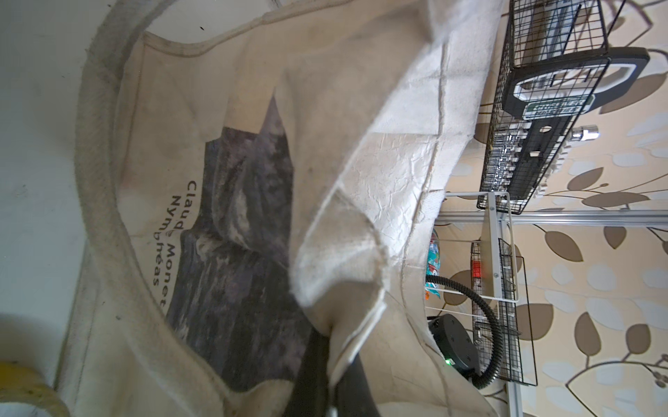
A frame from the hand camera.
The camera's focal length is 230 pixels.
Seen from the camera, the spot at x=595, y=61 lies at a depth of 270mm.
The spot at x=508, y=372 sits 676mm from the camera.
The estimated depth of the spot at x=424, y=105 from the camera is 155mm.
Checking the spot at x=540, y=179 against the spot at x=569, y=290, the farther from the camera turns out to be the spot at x=569, y=290.
